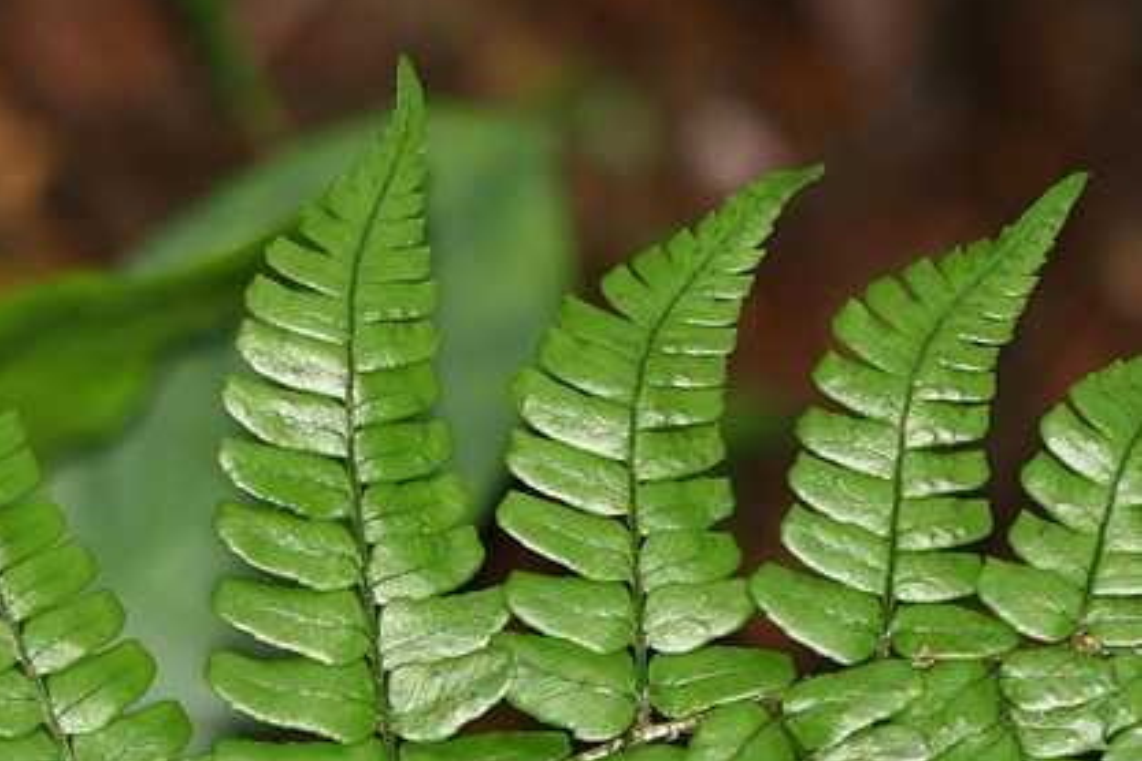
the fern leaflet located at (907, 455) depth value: 13 inches
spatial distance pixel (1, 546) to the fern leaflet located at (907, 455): 4 inches
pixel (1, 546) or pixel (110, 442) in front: pixel (1, 546)
